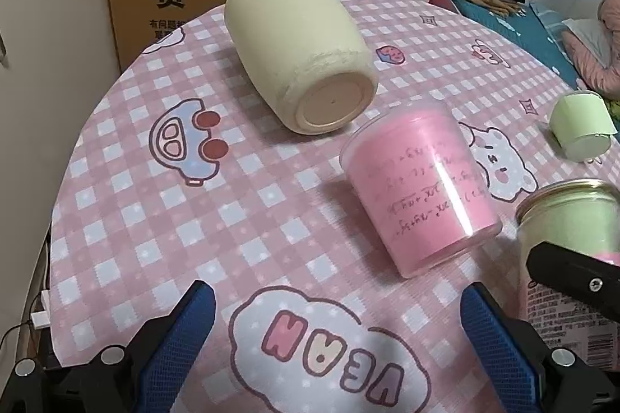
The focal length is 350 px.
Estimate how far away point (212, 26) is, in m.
0.26
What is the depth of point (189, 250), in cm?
15.5
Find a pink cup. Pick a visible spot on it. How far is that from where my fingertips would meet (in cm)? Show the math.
Where the fingertips would meet: at (337, 281), depth ≈ 13.1 cm
Pink cup: at (420, 184), depth ≈ 14.4 cm
Ahead = object depth - fingertip depth = 14.4 - 13.1 = 1.3 cm
Right of the fingertips ≈ 3.5 cm
Down from the fingertips ≈ -3.8 cm
Distance = √(ahead² + right² + down²) = √(1.3² + 3.5² + (-3.8)²) = 5.3 cm
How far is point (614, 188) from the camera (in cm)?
13.2
